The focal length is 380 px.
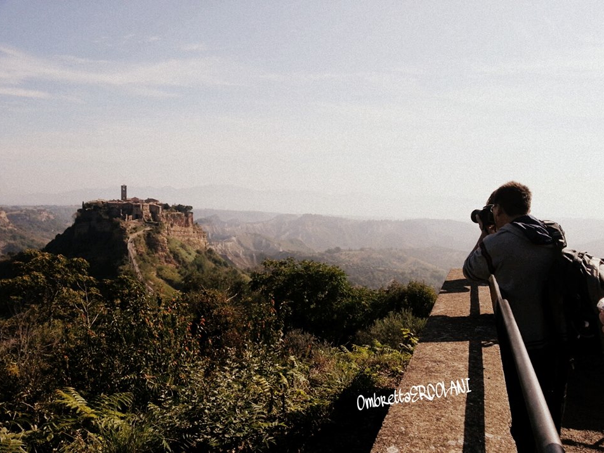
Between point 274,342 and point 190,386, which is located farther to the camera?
point 274,342

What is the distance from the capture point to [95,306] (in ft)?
26.9

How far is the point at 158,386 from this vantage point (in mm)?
4551

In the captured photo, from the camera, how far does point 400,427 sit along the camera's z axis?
2.04m

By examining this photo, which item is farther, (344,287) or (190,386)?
(344,287)

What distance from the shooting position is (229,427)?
323cm

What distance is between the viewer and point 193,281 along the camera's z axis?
50.0 m

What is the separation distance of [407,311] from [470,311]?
12.9 metres

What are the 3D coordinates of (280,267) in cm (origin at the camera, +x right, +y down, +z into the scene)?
(-157, 303, 2810)

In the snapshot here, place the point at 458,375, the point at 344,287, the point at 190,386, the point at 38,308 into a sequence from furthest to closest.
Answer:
the point at 344,287 > the point at 38,308 > the point at 190,386 > the point at 458,375

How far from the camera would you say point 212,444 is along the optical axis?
3.05 meters

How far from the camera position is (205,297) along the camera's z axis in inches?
452

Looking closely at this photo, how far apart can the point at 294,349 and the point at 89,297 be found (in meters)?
15.1

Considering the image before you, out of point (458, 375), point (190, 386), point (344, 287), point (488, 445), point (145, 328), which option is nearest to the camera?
point (488, 445)

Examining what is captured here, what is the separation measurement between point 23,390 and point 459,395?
21.6 ft

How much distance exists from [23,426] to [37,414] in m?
0.49

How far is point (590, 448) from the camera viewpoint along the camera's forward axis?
3.07m

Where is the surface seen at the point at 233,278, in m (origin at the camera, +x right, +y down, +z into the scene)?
(-9.61, 7.34, 53.31)

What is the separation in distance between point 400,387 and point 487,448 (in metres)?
0.68

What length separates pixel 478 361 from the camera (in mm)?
2717

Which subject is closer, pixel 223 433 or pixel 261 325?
pixel 223 433

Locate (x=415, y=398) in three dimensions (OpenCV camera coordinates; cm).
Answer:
(69, 105, 234)

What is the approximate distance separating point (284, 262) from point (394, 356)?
24.3m
